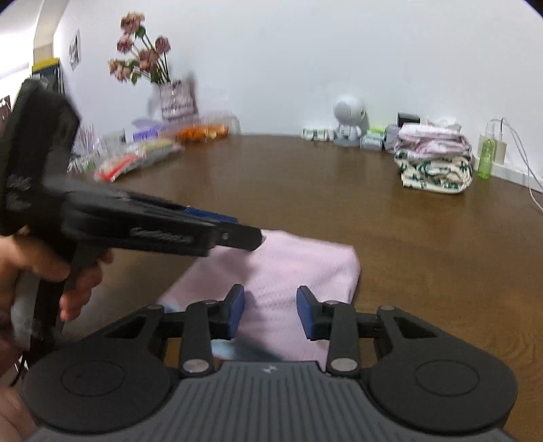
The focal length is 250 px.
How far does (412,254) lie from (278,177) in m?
0.277

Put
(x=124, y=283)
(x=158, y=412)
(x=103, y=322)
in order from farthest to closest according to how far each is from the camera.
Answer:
(x=124, y=283)
(x=103, y=322)
(x=158, y=412)

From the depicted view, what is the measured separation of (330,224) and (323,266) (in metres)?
0.118

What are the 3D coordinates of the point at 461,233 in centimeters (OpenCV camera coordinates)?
(24.0, 0.4, 25.2)

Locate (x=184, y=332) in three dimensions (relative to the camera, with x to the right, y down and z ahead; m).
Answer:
(-0.027, 0.032, 0.071)

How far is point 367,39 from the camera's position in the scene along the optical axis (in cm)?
48.2

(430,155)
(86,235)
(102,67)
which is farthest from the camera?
(102,67)

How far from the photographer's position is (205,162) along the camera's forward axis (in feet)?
1.903

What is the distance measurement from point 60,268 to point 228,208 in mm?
255

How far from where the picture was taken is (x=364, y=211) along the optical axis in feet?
1.038

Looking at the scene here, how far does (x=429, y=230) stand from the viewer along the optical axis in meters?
0.266

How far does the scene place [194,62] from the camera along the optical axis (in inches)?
32.00

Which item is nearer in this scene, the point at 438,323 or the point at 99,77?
the point at 438,323

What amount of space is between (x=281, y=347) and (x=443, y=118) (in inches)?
25.41

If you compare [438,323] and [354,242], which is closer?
[438,323]

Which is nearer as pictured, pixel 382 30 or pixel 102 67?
pixel 382 30

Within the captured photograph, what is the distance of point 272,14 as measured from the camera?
56.6cm

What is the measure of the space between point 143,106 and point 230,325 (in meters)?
1.454

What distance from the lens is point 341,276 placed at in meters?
0.185

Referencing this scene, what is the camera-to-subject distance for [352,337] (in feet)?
0.224

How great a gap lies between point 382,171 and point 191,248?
41.2 cm

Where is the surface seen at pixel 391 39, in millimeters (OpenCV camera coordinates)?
(304, -482, 447)

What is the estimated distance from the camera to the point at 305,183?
1.345ft
